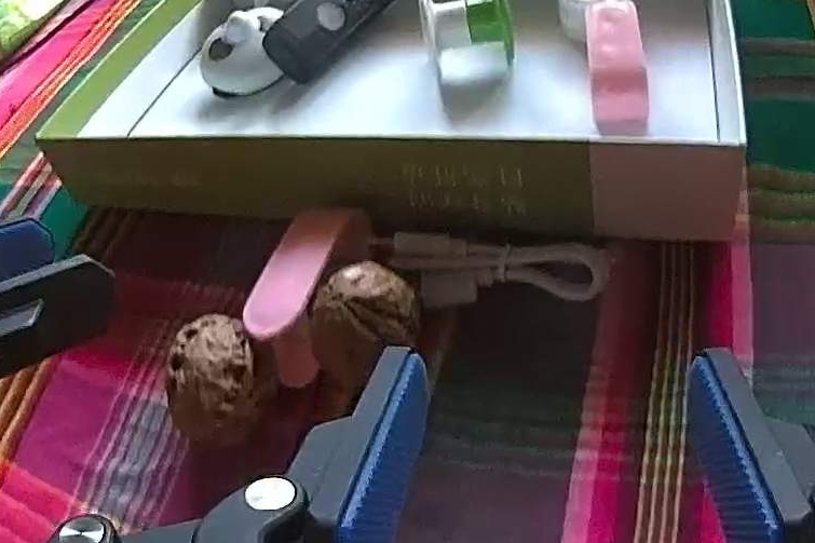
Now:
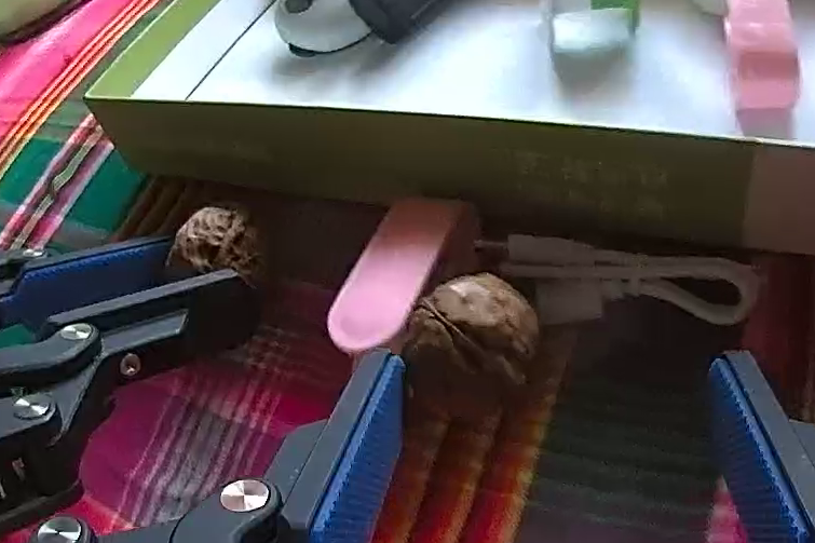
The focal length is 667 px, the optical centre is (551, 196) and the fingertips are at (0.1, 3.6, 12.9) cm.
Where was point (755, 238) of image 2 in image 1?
[603, 224]
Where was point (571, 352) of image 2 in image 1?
[452, 330]
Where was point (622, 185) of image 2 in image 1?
[487, 186]
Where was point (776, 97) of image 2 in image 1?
[629, 109]
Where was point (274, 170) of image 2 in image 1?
[203, 194]
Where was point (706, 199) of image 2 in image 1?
[560, 193]
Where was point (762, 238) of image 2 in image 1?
[610, 224]
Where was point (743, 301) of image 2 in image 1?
[595, 280]
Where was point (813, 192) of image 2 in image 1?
[649, 181]
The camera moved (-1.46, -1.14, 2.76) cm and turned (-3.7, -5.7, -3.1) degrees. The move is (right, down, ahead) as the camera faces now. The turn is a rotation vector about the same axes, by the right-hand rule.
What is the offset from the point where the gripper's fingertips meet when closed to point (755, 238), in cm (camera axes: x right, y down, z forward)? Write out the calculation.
Same point in image 1: (603, 224)
Lens distortion: small
Corrected for the turn = (603, 224) rotated by (3.7, 5.7, 3.1) degrees = (670, 186)
Disparity in x = 670 - 755 = -85 px
Pixels from centre = 670 - 551 = 119 px
Depth = (focal length * move right - pixels from centre * move ahead) / disparity = (667 * (-1.46) - 119 * 2.76) / (-85) = (-973.82 - 328.44) / (-85) = -1302.26 / (-85) = 15.3 cm
Right of the camera = (x - centre x) * depth / focal length = (755 - 551) * 15.3 / 667 = 4.7 cm
Down from the camera = (y - centre y) * depth / focal length = (238 - 196) * 15.3 / 667 = 1.0 cm
From the fingertips = (right, down, depth) - fingertips = (4.7, 1.0, 15.3) - (0.1, 3.6, 12.9) = (4.6, -2.6, 2.4) cm
Would closing now pinch that exact spot? no
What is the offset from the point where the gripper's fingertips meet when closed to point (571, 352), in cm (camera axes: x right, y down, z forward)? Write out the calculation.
Same point in image 1: (452, 330)
Lens distortion: small
Corrected for the turn = (452, 330) rotated by (3.7, 5.7, 3.1) degrees = (514, 281)
Disparity in y = 281 - 352 = -71 px
Pixels from centre = 281 - 196 = 85 px
Depth = (focal length * move down - pixels from centre * move ahead) / disparity = (667 * (-1.14) - 85 * 2.76) / (-71) = (-760.38 - 234.6) / (-71) = -994.98 / (-71) = 14.0 cm
Right of the camera = (x - centre x) * depth / focal length = (571 - 551) * 14.0 / 667 = 0.4 cm
Down from the camera = (y - centre y) * depth / focal length = (352 - 196) * 14.0 / 667 = 3.3 cm
From the fingertips = (right, down, depth) - fingertips = (0.4, 3.3, 14.0) - (0.1, 3.6, 12.9) = (0.3, -0.3, 1.1) cm
Would closing now pinch that exact spot? maybe
